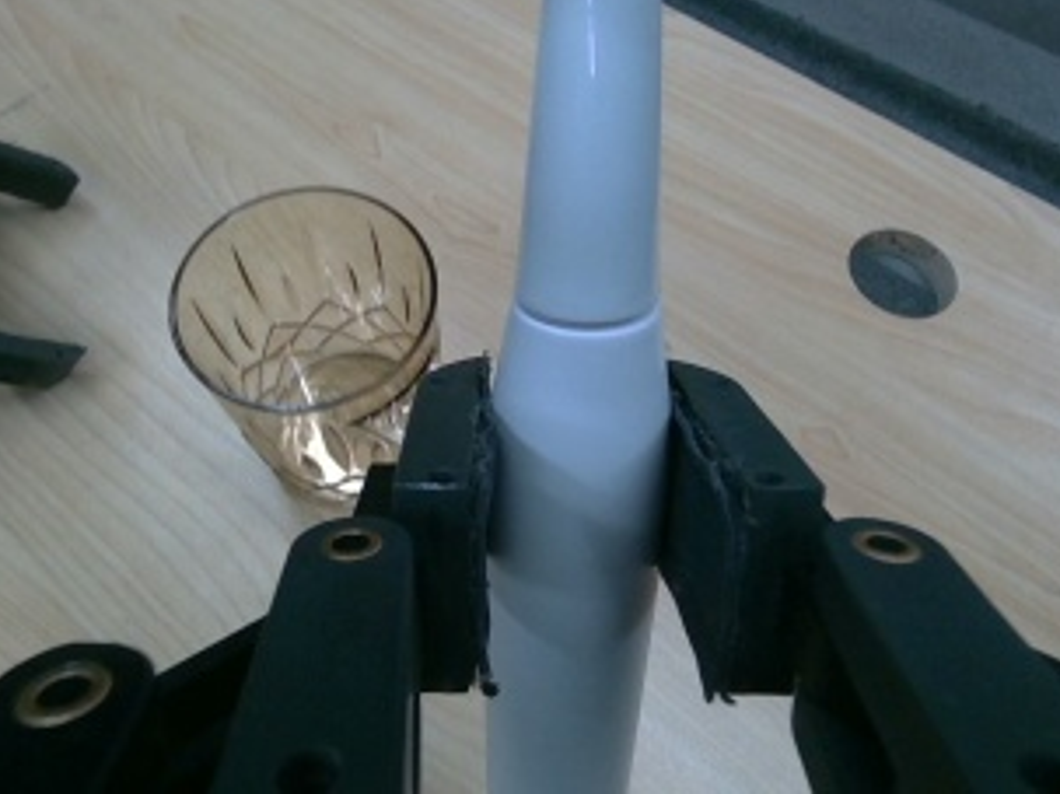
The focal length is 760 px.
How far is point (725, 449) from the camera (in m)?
0.08
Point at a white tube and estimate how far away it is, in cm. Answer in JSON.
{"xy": [582, 372], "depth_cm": 8.3}
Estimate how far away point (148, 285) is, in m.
0.34
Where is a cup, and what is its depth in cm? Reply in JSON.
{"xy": [302, 285], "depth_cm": 27.4}
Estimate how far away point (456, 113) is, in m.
0.39
